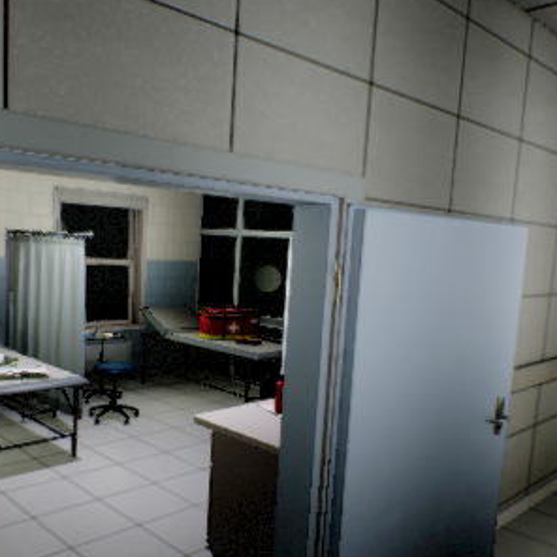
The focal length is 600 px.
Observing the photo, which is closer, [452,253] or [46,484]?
[452,253]

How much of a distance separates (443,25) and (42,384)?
3616mm

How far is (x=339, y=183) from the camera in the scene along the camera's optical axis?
259 centimetres

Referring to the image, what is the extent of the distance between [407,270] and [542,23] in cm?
211

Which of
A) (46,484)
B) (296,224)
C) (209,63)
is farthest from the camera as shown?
(46,484)

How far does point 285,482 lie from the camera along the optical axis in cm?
276

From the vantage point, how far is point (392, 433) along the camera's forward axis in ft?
9.46

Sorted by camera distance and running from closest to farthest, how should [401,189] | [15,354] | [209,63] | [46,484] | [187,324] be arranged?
1. [209,63]
2. [401,189]
3. [46,484]
4. [15,354]
5. [187,324]

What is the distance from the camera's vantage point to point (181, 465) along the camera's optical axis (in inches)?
194

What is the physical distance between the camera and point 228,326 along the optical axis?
708 cm

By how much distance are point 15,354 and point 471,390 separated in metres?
4.12

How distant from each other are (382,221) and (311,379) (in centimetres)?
75

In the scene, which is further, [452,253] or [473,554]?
[473,554]

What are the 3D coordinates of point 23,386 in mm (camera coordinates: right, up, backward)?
(-1966, -837, -4388)

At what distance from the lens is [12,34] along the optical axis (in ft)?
5.05

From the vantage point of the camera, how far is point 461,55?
3.32 metres

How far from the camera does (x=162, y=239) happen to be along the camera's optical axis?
26.6 feet

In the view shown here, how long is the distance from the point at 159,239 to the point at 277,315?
6.33 feet

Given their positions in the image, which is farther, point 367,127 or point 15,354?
point 15,354

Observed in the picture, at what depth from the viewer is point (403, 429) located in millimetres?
2945

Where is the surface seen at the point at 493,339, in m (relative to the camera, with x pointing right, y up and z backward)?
(1.17, -0.35, -3.46)

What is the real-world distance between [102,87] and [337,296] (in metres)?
1.33

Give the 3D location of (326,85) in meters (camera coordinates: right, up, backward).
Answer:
(0.18, 0.76, -2.51)
